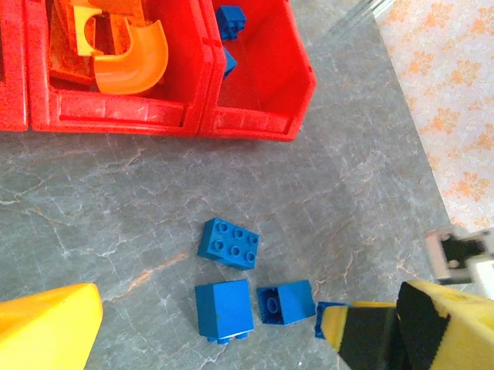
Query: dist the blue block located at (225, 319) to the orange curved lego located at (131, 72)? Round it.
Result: 21 centimetres
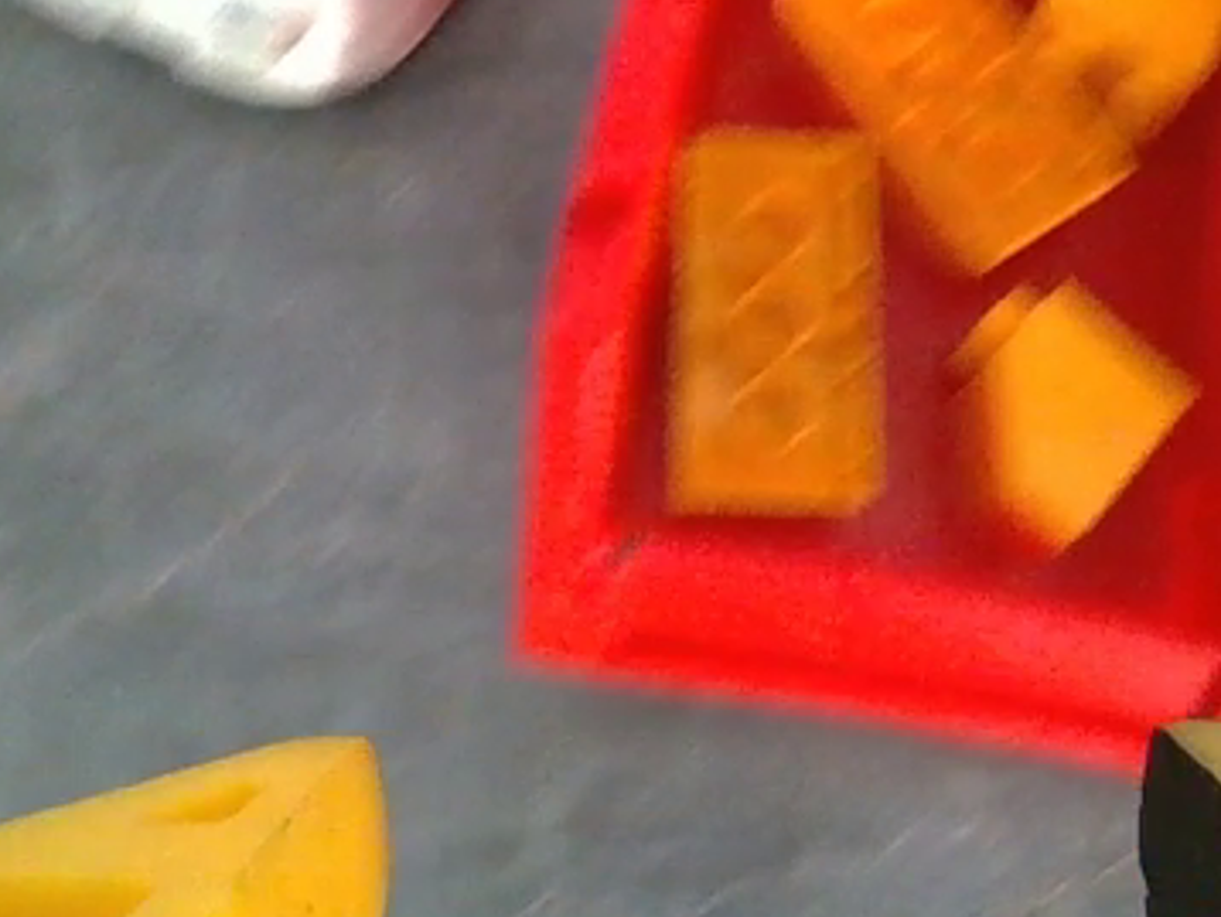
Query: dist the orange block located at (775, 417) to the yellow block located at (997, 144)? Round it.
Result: 7 centimetres
